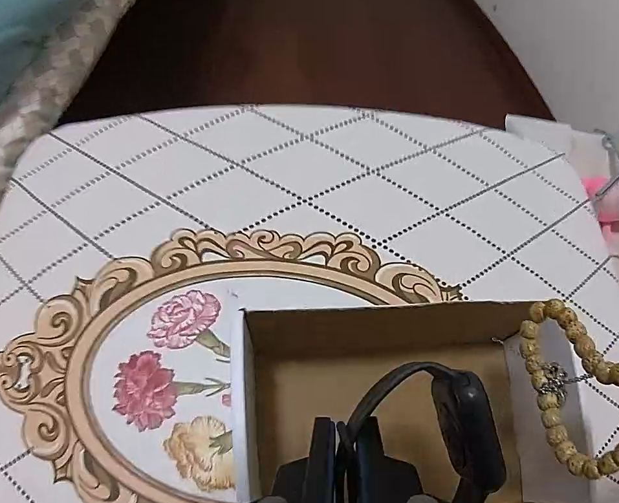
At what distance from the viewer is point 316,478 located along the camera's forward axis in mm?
85

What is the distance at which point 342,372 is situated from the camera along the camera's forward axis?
0.229m

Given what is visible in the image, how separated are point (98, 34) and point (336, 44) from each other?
0.868 metres

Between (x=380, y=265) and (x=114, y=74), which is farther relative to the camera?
(x=114, y=74)

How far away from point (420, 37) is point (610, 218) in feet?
3.159

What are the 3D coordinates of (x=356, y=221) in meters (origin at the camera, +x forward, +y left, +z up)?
(0.285, -0.033, 0.022)

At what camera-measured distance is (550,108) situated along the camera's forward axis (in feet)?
3.271

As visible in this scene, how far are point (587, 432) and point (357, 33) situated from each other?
1.366 metres

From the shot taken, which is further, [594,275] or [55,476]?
[594,275]

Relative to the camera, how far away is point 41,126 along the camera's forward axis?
0.366 metres

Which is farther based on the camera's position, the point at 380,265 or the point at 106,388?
the point at 380,265

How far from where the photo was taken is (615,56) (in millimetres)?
683

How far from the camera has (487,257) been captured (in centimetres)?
28.1

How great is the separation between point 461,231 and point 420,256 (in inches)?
1.74

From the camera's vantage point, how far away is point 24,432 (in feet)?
0.635

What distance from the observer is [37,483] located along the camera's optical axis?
178 millimetres

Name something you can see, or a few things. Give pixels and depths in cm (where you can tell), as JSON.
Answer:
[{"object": "black watch", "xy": [467, 427], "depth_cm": 9.2}, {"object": "white patterned table", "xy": [338, 176], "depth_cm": 30.5}, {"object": "open cardboard box", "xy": [555, 467]}, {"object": "bead bracelet", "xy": [590, 356]}]

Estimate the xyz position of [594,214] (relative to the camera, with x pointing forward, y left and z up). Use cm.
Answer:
(31.9, -27.7, 5.0)
